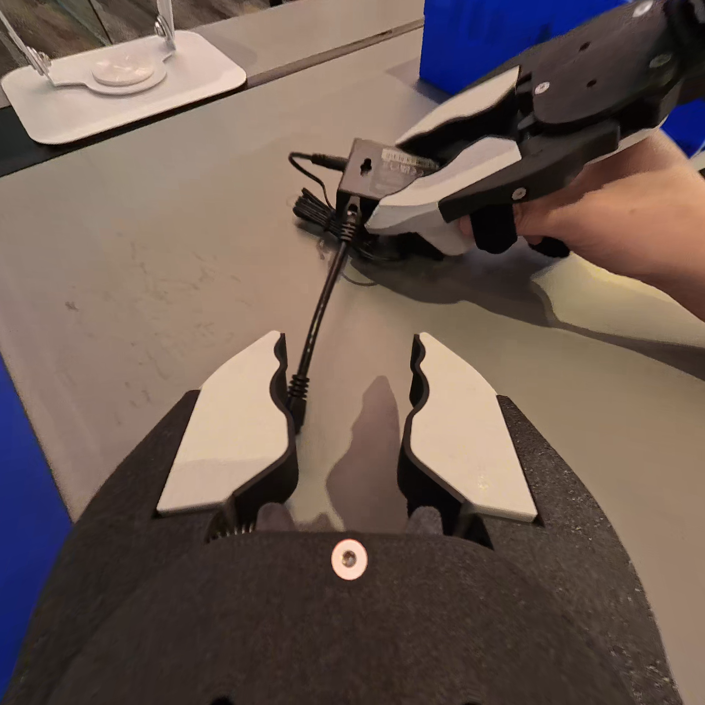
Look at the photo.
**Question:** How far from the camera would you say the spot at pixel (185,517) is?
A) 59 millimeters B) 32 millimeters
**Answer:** A

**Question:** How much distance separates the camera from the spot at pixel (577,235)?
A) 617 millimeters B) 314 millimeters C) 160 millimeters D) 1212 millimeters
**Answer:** C

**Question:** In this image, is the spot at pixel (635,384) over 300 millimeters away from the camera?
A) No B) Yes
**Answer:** A

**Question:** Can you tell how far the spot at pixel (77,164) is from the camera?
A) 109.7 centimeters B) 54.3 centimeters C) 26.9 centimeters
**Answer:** C

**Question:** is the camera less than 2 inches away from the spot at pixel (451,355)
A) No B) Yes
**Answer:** A

